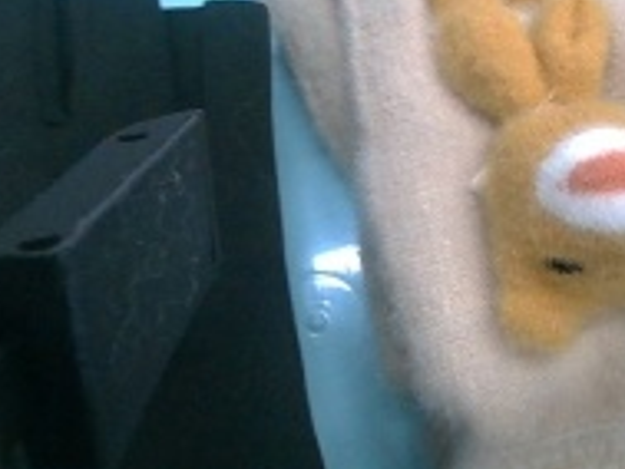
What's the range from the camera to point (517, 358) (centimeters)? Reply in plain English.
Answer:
12.6 cm, roughly.
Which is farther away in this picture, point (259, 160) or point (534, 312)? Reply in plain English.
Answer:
Point (259, 160) is more distant.
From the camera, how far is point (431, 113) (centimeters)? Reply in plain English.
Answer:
Point (431, 113) sits about 14.3 cm away.
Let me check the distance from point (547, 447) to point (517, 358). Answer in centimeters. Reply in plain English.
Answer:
It comes to 1.6 cm.
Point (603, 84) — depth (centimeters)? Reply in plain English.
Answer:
Approximately 13.4 cm.
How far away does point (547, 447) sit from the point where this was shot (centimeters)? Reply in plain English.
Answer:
Roughly 12.2 cm.
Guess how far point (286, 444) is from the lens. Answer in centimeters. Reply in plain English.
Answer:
I'd say 14.3 cm.
